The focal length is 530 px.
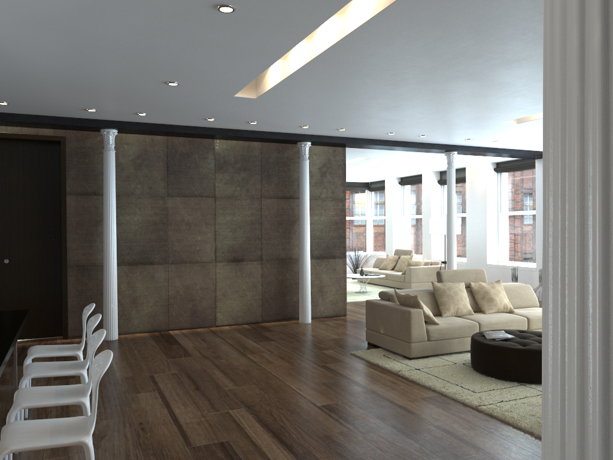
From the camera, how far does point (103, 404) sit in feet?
15.2

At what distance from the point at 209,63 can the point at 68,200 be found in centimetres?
373

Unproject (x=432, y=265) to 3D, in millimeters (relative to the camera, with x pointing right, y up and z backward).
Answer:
(3063, -866, -12902)

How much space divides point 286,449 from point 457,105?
4533 mm

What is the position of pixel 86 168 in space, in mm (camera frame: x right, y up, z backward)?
(-3087, 861, -7449)

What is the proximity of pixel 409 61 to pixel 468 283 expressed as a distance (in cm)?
359

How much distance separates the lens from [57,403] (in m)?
3.34

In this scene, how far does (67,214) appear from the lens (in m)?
7.35

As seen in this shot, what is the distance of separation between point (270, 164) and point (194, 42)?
441 cm

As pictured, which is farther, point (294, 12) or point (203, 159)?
point (203, 159)

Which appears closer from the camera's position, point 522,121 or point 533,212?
point 522,121

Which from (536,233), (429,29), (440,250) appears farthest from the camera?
(440,250)

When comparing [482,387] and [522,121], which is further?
[522,121]

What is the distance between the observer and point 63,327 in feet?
24.0

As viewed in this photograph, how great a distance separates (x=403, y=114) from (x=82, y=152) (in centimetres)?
445

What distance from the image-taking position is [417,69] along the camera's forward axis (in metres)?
4.96

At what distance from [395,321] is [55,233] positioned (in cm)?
487

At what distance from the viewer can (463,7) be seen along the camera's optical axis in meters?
3.56

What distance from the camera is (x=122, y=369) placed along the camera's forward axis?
19.0 ft

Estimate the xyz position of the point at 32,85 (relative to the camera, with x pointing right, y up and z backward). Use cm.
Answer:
(-279, 147, -541)

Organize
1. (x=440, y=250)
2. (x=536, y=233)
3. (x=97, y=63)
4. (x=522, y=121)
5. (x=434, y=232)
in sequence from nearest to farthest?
(x=97, y=63), (x=522, y=121), (x=536, y=233), (x=434, y=232), (x=440, y=250)

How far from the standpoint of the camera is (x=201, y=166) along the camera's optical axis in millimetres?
8106

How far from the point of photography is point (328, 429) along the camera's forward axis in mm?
4015
